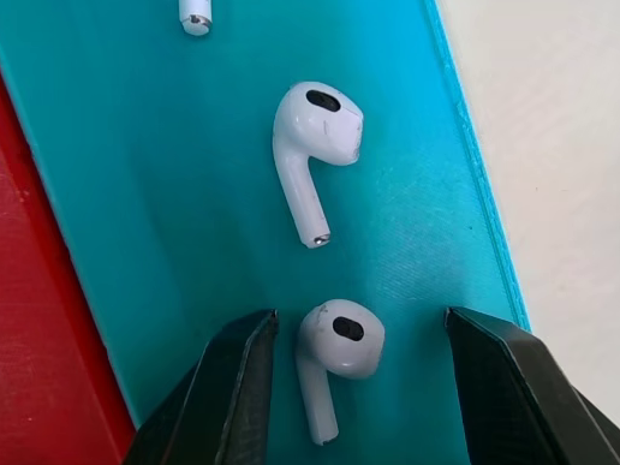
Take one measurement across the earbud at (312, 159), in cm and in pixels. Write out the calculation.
Physical size ~ 3.0 cm
Endpoints: (300, 237), (325, 84)
Apparent size = sqrt((325 - 300)**2 + (237 - 84)**2) = 155 px
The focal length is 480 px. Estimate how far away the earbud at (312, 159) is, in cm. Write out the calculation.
Depth = focal length * physical size / apparent size = 480 * 3.0 / 155 = 9.3 cm
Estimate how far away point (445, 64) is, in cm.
10.2
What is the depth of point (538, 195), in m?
0.110
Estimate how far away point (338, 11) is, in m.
0.098
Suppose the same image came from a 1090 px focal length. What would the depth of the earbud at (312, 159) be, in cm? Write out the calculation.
Depth = focal length * physical size / apparent size = 1090 * 3.0 / 155 = 21.1 cm
